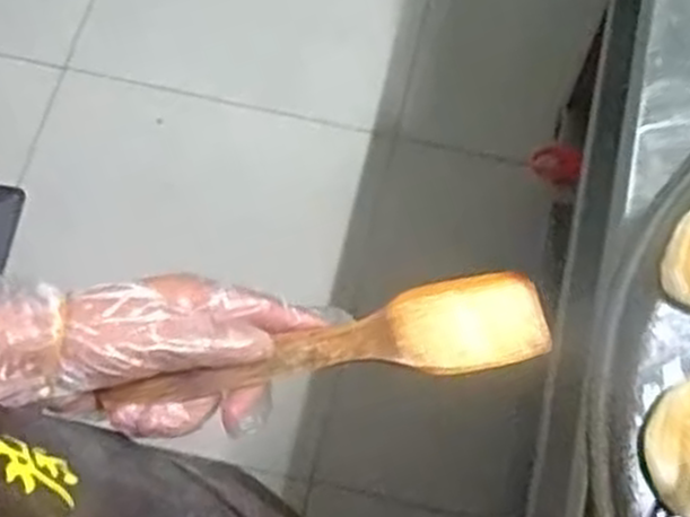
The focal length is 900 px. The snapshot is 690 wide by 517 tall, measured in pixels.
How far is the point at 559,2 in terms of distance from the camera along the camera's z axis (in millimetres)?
1486

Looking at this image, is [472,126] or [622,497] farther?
[472,126]

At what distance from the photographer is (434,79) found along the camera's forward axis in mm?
1559

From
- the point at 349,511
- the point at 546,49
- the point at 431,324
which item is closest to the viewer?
the point at 431,324

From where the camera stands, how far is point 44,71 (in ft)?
5.21

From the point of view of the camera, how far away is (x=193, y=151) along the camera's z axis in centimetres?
155.1

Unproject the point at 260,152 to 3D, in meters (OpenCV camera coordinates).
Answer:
(-0.145, -0.181, 1.550)

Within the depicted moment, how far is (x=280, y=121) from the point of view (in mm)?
1549

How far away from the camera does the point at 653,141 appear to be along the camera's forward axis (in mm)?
677

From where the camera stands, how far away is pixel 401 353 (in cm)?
47.7

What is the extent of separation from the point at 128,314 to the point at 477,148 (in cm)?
110.5

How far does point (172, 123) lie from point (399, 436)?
2.179 ft

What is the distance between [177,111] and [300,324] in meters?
1.16

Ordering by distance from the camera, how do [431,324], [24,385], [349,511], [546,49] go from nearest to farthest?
[24,385]
[431,324]
[349,511]
[546,49]

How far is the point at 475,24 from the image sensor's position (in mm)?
1565

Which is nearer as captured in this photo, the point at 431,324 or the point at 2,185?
the point at 431,324

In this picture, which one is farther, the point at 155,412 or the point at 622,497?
the point at 622,497

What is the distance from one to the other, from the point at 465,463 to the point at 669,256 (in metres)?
0.80

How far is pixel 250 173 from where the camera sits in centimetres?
154.8

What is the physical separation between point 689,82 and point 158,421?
19.26 inches

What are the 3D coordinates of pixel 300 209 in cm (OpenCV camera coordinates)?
(-7.4, -8.3, 152.4)

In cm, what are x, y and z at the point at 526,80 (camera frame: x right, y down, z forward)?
(30.1, -29.4, 147.0)
